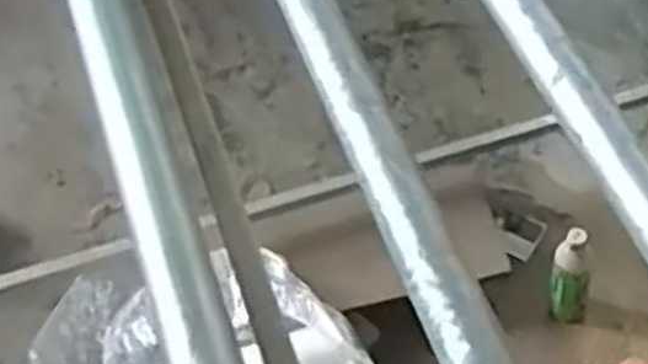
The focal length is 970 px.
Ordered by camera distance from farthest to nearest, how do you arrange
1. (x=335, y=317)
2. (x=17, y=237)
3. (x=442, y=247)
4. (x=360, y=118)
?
(x=17, y=237), (x=335, y=317), (x=360, y=118), (x=442, y=247)

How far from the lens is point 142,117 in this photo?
2.261 ft

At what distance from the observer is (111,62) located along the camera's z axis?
69.9 centimetres

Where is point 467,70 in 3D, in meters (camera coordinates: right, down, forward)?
(0.288, -0.223, 1.920)

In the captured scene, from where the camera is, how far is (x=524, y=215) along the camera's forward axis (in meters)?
1.717

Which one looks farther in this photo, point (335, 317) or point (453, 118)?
point (453, 118)

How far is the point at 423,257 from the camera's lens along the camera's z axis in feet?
1.957

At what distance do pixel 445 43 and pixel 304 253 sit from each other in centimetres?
61.4

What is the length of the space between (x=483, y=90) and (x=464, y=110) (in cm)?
5.8

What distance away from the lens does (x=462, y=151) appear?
1.784m

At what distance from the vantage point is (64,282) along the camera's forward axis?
1.695 metres

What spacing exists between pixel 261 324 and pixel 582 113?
258 mm

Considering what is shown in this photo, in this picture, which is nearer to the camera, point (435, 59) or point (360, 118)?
point (360, 118)

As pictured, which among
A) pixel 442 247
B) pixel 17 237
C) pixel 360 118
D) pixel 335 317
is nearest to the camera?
pixel 442 247

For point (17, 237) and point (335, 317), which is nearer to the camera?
point (335, 317)

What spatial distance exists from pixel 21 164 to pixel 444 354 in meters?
1.466

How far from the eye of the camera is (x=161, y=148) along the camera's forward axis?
67.9 centimetres

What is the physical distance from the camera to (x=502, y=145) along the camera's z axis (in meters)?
1.760

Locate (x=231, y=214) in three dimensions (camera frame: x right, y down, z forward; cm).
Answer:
(-5.7, 2.1, 63.5)

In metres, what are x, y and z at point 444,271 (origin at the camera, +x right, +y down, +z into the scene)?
(0.074, 0.054, 0.588)

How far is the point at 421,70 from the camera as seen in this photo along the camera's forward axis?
196.4 cm

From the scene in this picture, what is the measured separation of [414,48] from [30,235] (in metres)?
0.818

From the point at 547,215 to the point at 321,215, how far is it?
0.414m
